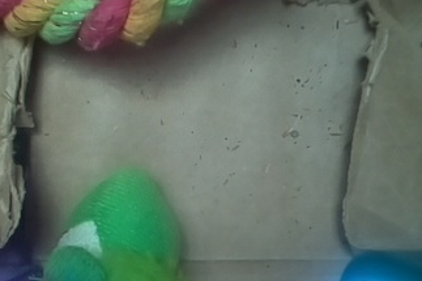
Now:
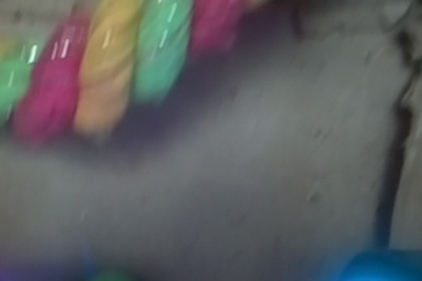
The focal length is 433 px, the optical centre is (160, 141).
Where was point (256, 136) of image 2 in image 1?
[251, 77]
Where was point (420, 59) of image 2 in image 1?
[375, 23]
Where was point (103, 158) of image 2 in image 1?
[135, 85]
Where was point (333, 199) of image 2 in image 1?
[310, 132]
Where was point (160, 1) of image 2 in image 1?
out of view
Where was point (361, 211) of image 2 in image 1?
[331, 144]
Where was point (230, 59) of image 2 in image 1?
[234, 17]
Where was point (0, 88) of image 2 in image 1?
[77, 2]
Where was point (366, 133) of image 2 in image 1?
[336, 82]
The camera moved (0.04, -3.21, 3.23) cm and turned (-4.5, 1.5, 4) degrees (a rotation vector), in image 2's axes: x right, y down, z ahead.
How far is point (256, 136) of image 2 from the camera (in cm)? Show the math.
In image 1: (251, 77)
Lens distortion: small
Without the rotation = (251, 77) rotated by (4.5, -1.5, -4) degrees = (235, 36)
Disparity in y = 36 - 136 = -100 px
Pixels from centre = 36 - 141 = -105 px
Depth = (focal length × move down - pixels from centre × move ahead) / disparity = (433 × (-3.21) - (-105) × 3.23) / (-100) = (-1389.93 - (-339.15)) / (-100) = -1050.78 / (-100) = 10.5 cm
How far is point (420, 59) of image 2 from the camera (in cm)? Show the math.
In image 1: (375, 23)
Lens distortion: too large to triangulate
Estimated depth ≈ 9.7 cm
